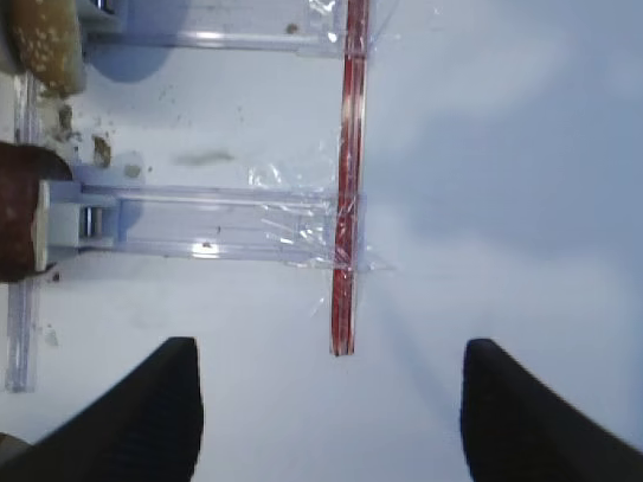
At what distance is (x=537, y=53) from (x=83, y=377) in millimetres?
282

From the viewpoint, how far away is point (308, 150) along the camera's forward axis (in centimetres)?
29.2

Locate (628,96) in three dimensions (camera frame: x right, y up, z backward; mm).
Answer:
(150, 71, -280)

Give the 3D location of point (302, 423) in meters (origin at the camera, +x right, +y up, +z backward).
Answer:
(-0.010, -0.093, -0.300)

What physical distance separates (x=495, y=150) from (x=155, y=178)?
173mm

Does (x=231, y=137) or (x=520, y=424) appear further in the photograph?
(x=231, y=137)

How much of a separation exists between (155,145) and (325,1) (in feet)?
0.368

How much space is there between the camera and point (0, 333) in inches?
12.12

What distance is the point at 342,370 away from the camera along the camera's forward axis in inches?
11.70

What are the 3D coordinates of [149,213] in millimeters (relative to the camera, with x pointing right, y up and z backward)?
(-88, 14, -299)

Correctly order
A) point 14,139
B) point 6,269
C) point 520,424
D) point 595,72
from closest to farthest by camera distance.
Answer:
point 520,424 → point 6,269 → point 595,72 → point 14,139

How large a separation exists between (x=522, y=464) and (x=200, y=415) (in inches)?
2.50

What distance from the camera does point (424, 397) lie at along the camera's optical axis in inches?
11.62

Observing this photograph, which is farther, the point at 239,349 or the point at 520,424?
the point at 239,349

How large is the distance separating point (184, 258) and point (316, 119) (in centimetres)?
9.9

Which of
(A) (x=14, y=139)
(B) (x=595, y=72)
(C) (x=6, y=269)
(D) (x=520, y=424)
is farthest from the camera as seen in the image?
(A) (x=14, y=139)

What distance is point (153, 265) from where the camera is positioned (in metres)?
0.301

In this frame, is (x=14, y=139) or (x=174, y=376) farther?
(x=14, y=139)

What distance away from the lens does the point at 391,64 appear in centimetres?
28.7

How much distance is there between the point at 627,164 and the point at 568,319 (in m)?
0.081

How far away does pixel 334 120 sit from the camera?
290mm

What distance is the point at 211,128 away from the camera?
0.295 m

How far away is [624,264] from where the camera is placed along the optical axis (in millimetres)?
284
